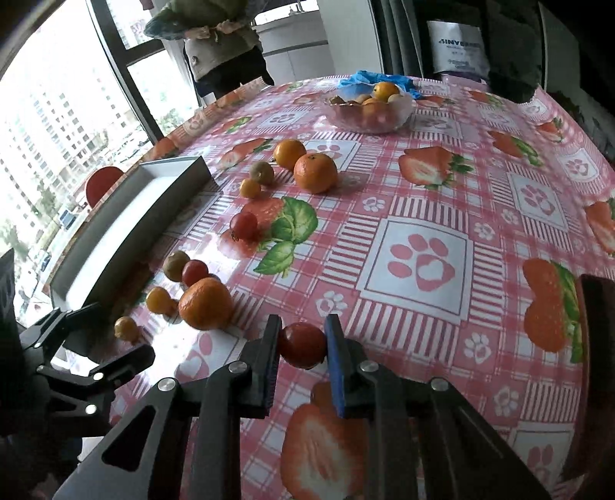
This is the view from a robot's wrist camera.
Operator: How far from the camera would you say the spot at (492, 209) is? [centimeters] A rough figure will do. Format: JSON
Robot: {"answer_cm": 15}
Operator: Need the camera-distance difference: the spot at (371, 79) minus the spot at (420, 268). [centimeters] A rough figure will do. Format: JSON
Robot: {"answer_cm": 22}
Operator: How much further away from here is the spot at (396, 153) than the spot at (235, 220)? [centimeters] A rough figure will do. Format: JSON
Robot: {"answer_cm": 4}
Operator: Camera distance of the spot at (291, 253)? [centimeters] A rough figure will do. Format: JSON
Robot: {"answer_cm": 18}
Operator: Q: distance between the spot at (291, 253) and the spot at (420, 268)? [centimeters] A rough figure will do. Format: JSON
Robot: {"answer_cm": 9}
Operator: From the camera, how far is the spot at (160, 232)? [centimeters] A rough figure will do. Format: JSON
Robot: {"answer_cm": 24}
